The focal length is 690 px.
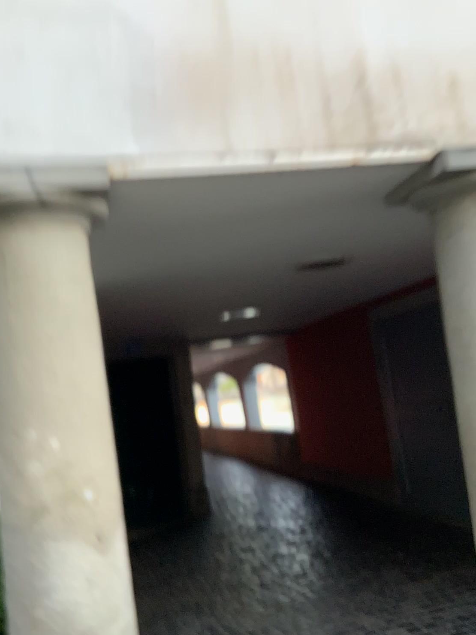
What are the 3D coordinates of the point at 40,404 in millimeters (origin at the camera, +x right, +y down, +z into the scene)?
(-597, 264, 2094)

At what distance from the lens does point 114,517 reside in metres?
2.15

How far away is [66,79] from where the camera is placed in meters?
2.23

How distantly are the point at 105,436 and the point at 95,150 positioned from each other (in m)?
0.91

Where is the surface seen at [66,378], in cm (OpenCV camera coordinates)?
(-53, 19, 213)

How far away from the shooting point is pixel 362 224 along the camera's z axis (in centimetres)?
367

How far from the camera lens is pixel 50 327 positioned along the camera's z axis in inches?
83.7

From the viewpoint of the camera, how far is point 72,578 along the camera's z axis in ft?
6.73

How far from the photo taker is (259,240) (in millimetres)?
3792

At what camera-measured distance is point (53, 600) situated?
202 centimetres

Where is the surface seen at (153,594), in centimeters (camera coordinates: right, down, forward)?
(-57, 188, 466)

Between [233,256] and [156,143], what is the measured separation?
191 cm

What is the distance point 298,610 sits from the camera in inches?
160

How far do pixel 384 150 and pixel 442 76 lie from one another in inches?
14.8

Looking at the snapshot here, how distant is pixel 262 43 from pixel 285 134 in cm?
32

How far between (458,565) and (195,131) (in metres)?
3.62

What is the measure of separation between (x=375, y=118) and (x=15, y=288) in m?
1.37

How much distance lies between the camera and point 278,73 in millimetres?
2416
